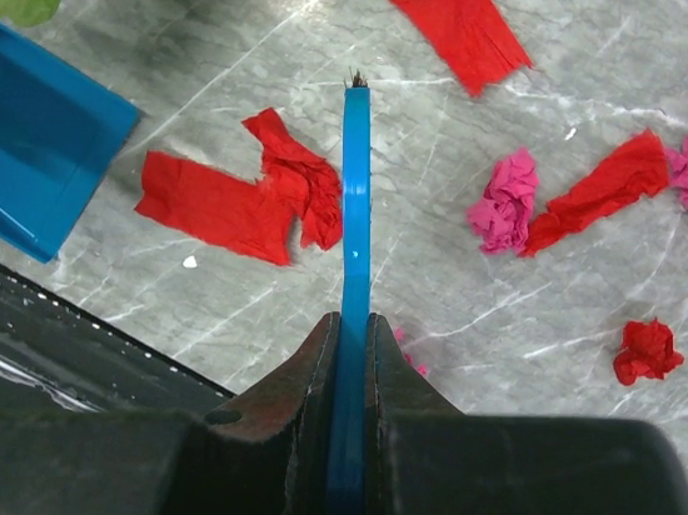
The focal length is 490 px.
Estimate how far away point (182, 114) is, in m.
0.310
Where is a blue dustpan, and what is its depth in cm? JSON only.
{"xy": [44, 128], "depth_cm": 31.0}
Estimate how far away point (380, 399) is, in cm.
8.1
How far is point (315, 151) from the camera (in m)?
0.316
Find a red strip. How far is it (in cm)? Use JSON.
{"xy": [633, 171], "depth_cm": 31.1}
